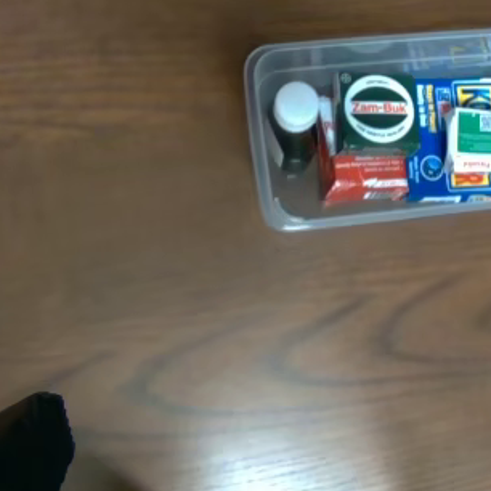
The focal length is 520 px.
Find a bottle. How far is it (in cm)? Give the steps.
Location: (294, 106)
Edges: (272, 125), (312, 130)
Span in pixels = √((312 − 272)² + (130 − 125)²) = 40 px
Actual span ≈ 2.8 cm
Distance from the camera = focal length × actual span / span in pixels = 520 × 2.8 / 40 = 36.4 cm
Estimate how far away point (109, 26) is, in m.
0.454
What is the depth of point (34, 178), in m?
0.433
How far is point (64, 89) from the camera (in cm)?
44.4
